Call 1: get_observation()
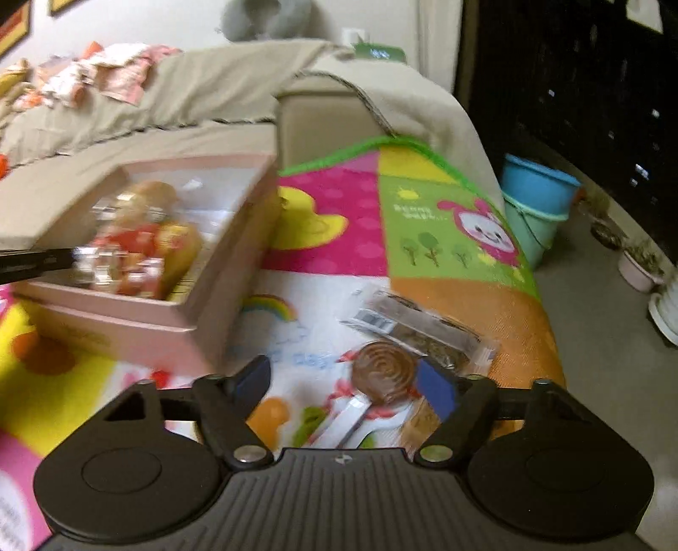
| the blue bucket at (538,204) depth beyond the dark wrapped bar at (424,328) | 27.7 in |
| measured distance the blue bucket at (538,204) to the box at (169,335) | 43.9 in |
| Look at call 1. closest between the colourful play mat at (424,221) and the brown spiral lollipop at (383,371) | the brown spiral lollipop |
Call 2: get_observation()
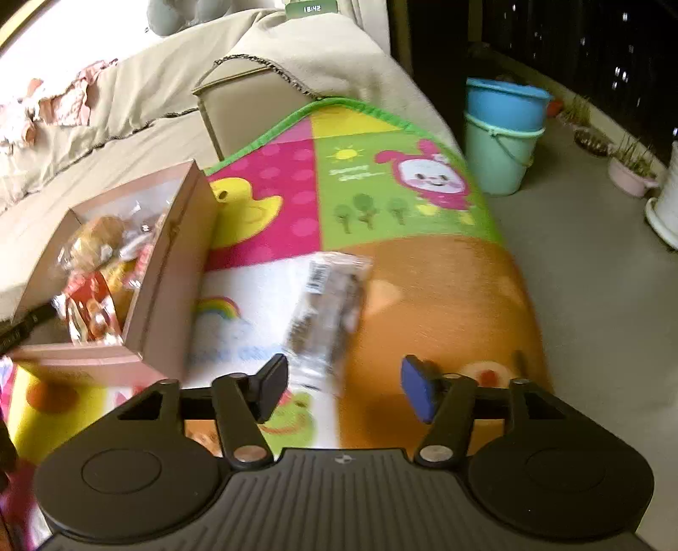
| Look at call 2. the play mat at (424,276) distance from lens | 9.1 in |
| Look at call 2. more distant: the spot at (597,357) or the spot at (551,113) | the spot at (551,113) |
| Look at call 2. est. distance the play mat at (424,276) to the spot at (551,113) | 87.5 in |
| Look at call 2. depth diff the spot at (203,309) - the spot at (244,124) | -4.6 in |
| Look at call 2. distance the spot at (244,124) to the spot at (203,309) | 10.0 in |
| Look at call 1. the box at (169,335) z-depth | 5.7 in |
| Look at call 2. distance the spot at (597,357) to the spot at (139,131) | 62.7 in |
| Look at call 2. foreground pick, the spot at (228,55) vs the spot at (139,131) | the spot at (228,55) |
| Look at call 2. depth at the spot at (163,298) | 7.5 in |
